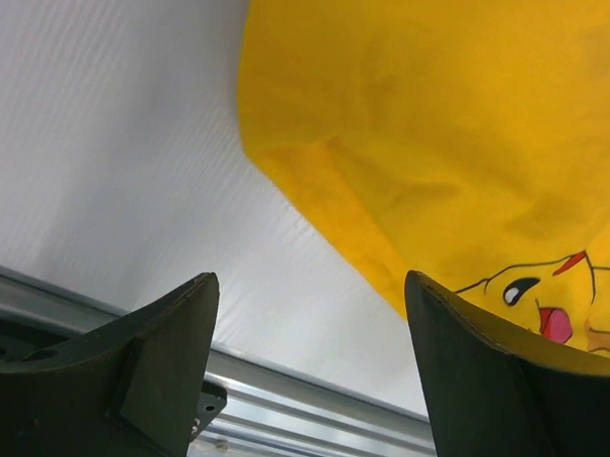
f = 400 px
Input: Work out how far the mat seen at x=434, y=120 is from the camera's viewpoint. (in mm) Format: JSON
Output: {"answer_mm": 197}
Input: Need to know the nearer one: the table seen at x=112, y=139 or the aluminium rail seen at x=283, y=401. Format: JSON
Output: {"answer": "table"}
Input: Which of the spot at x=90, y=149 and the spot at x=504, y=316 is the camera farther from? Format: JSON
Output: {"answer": "spot at x=504, y=316"}
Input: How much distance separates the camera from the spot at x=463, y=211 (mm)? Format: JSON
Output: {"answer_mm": 231}
